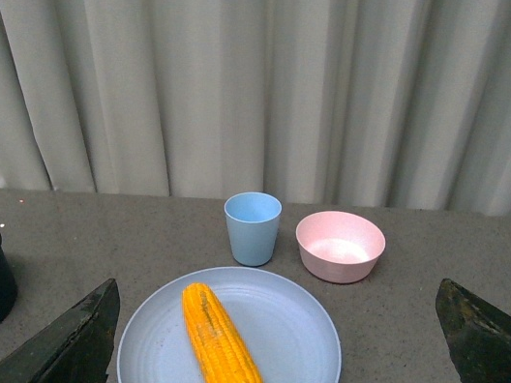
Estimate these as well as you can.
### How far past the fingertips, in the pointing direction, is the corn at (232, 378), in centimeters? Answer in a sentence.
Along the gripper's pointing direction, the corn at (232, 378) lies ahead of the fingertips by 13.6 cm.

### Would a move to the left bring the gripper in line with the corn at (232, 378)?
yes

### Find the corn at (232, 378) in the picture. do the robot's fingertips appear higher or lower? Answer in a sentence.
The robot's fingertips are higher in the picture.

